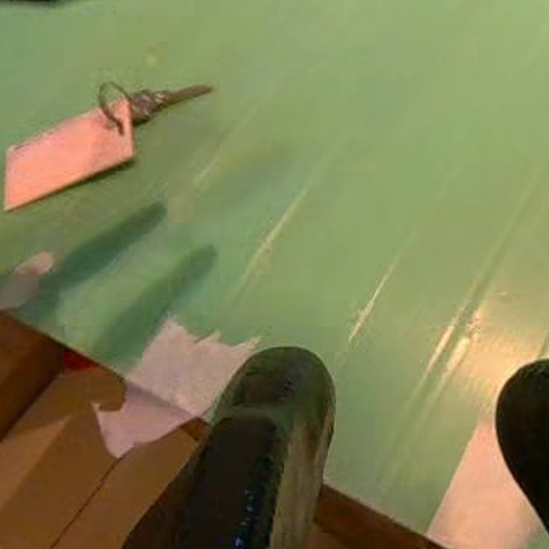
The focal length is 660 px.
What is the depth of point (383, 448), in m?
0.238
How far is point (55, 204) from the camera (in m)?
0.333
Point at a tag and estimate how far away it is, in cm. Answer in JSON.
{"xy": [86, 146], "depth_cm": 34.6}
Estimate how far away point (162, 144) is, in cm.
34.1
